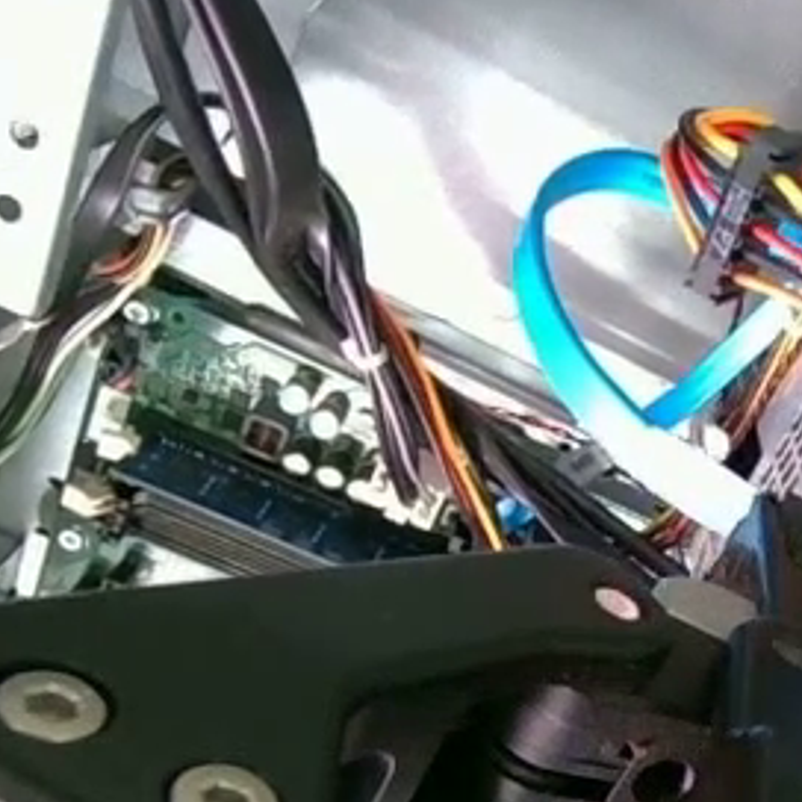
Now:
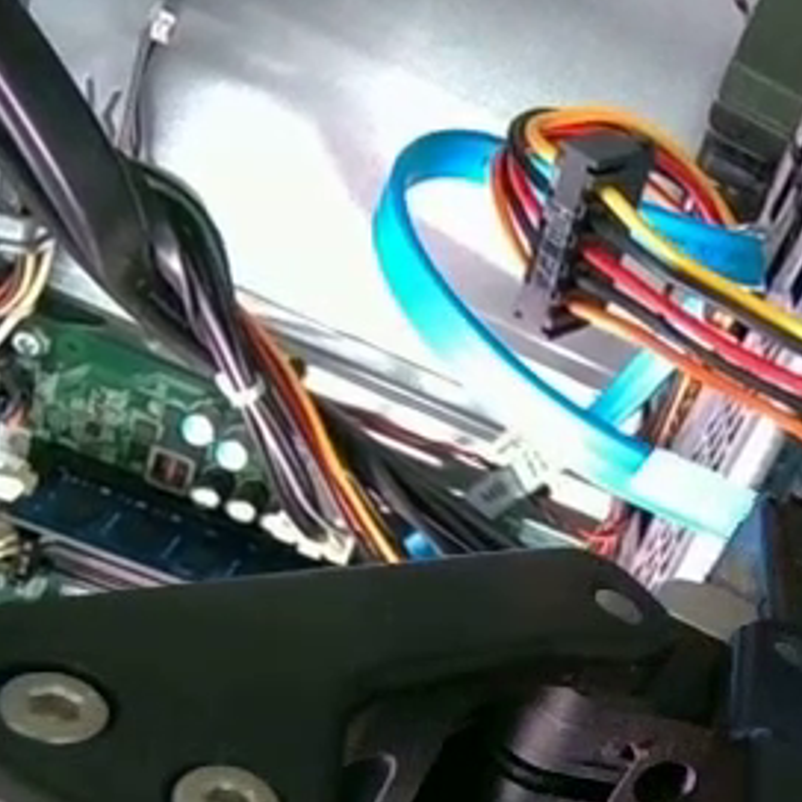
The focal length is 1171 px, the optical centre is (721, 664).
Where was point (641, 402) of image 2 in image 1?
[721, 387]
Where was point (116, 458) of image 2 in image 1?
[210, 425]
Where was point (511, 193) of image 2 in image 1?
[685, 179]
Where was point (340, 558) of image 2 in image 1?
[424, 524]
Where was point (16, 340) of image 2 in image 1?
[128, 309]
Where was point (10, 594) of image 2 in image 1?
[92, 554]
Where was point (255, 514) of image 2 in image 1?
[342, 481]
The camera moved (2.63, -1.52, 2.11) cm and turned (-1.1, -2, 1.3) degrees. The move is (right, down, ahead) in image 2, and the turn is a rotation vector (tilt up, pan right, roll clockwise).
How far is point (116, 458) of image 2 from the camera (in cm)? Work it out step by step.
Same point in image 1: (210, 425)
Lens distortion: small
Without the rotation = (210, 425) rotated by (1.1, 2, -1.3) degrees = (251, 416)
Disparity in x = 251 - 116 = 135 px
Pixels from centre = 251 - 721 = -470 px
Depth = (focal length * move right - pixels from centre * move ahead) / disparity = (1171 * 2.63 - (-470) * 2.11) / 135 = (3079.73 - (-991.7)) / 135 = 4071.43 / 135 = 30.2 cm
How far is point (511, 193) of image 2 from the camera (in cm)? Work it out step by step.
Same point in image 1: (685, 179)
Lens distortion: small
Without the rotation = (685, 179) rotated by (1.1, 2, -1.3) degrees = (714, 153)
Disparity in x = 714 - 511 = 203 px
Pixels from centre = 714 - 721 = -7 px
Depth = (focal length * move right - pixels from centre * move ahead) / disparity = (1171 * 2.63 - (-7) * 2.11) / 203 = (3079.73 - (-14.77)) / 203 = 3094.5 / 203 = 15.2 cm
